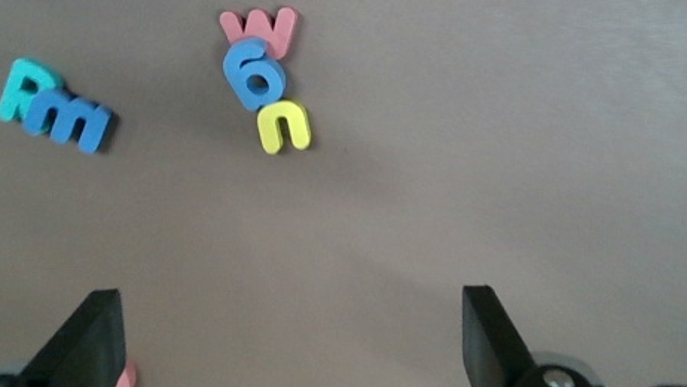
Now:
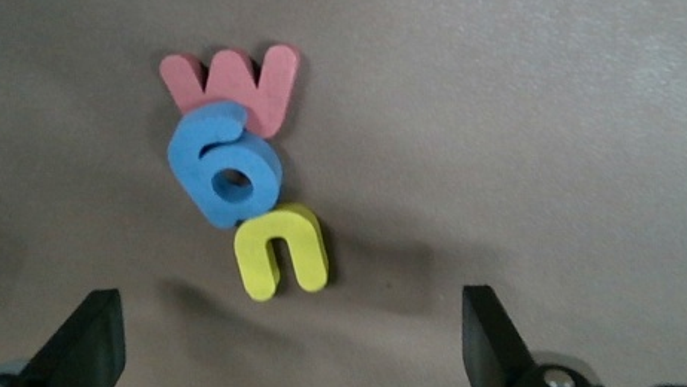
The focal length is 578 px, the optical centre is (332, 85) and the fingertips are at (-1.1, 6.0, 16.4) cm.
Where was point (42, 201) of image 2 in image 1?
[148, 94]
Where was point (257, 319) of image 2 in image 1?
[269, 166]
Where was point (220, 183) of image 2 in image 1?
[251, 84]
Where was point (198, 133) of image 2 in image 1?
[239, 53]
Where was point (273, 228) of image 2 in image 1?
[279, 111]
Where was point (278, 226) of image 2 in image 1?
[283, 110]
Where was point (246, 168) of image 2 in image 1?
[265, 75]
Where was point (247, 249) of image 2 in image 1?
[264, 122]
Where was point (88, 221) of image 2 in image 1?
[174, 106]
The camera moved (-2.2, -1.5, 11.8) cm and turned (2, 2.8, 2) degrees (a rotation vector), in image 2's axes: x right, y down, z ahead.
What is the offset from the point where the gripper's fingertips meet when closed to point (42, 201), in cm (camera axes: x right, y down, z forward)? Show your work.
In image 1: (148, 94)
Lens distortion: small
Without the rotation = (148, 94) rotated by (-2, -2.8, -2) degrees = (117, 122)
Parallax in y = 122 - 201 = -79 px
Pixels from centre = 122 - 85 = 37 px
Depth = (focal length × move down - pixels from centre × move ahead) / parallax = (578 × (-1.5) - 37 × 11.8) / (-79) = (-867 - 436.6) / (-79) = -1303.6 / (-79) = 16.5 cm
Right of the camera = (x - centre x) × depth / focal length = (42 - 332) × 16.5 / 578 = -8.3 cm
Down from the camera = (y - centre y) × depth / focal length = (201 - 85) × 16.5 / 578 = 3.3 cm
From the fingertips = (right, down, depth) - fingertips = (-8.3, 3.3, 16.5) - (-1.1, 6.0, 16.4) = (-7.2, -2.7, 0.1) cm
If I closed now, would that point be between the fingertips? no
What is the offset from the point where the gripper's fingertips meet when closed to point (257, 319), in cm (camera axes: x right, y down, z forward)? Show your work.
In image 1: (269, 166)
Lens distortion: small
Without the rotation = (269, 166) rotated by (-2, -2.8, -2) degrees = (243, 190)
Parallax in y = 190 - 319 = -129 px
Pixels from centre = 190 - 85 = 105 px
Depth = (focal length × move down - pixels from centre × move ahead) / parallax = (578 × (-1.5) - 105 × 11.8) / (-129) = (-867 - 1239) / (-129) = -2106 / (-129) = 16.3 cm
Right of the camera = (x - centre x) × depth / focal length = (257 - 332) × 16.3 / 578 = -2.1 cm
Down from the camera = (y - centre y) × depth / focal length = (319 - 85) × 16.3 / 578 = 6.6 cm
From the fingertips = (right, down, depth) - fingertips = (-2.1, 6.6, 16.3) - (-1.1, 6.0, 16.4) = (-1.0, 0.6, -0.1) cm
If I closed now, would that point be between the fingertips? yes
